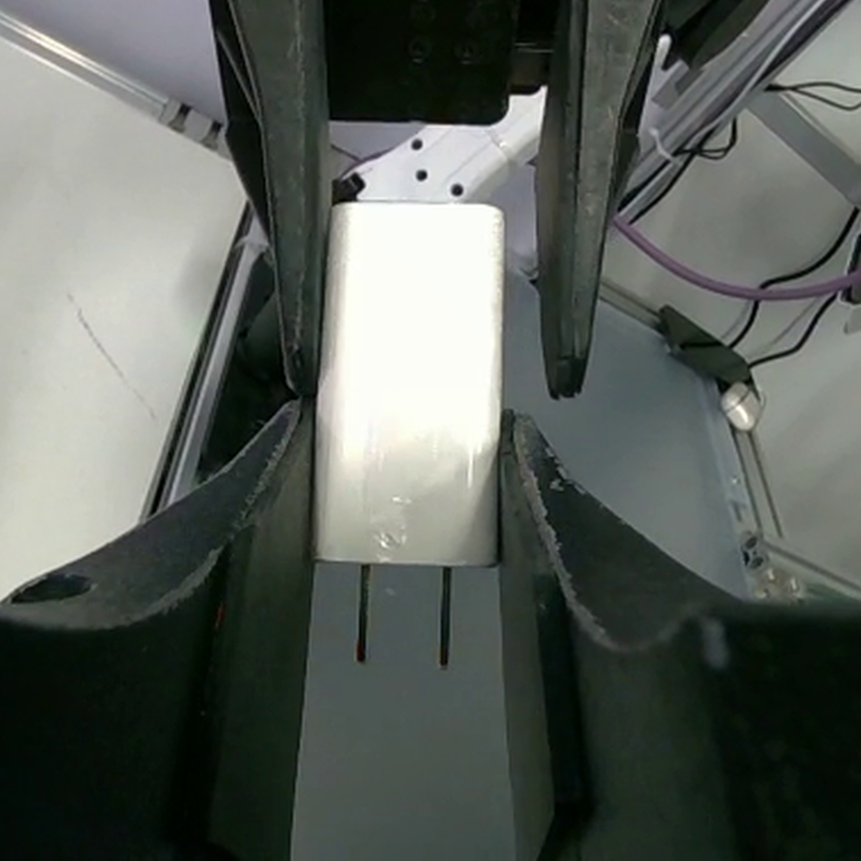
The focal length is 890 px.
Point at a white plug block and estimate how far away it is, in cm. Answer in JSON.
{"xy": [416, 269], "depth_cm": 14.6}
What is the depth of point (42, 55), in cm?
68.7
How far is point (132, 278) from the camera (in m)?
0.595
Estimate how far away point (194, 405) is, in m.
0.557
